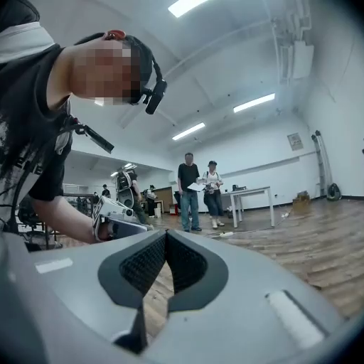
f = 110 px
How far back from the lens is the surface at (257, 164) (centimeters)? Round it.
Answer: approx. 387 cm
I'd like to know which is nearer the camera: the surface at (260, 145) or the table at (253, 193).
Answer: the table at (253, 193)
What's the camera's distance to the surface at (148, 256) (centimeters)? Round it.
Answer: approx. 7 cm
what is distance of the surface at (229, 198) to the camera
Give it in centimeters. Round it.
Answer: approx. 388 cm
